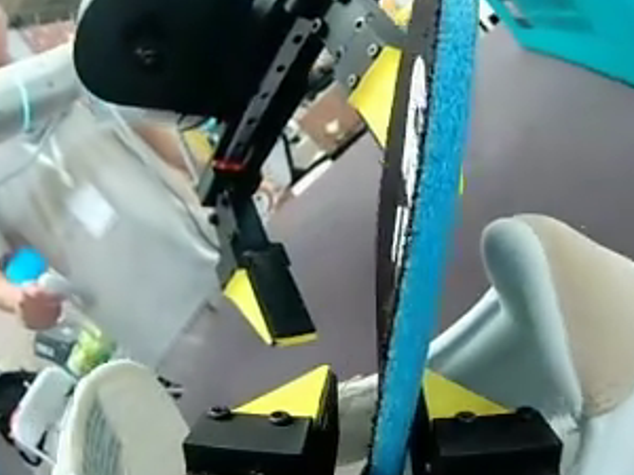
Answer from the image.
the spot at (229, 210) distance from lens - 0.204 m
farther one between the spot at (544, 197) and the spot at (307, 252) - the spot at (307, 252)
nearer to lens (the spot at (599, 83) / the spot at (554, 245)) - the spot at (554, 245)
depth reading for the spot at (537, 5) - 0.342 m
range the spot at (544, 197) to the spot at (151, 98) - 0.258 m
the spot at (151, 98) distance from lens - 0.180 m
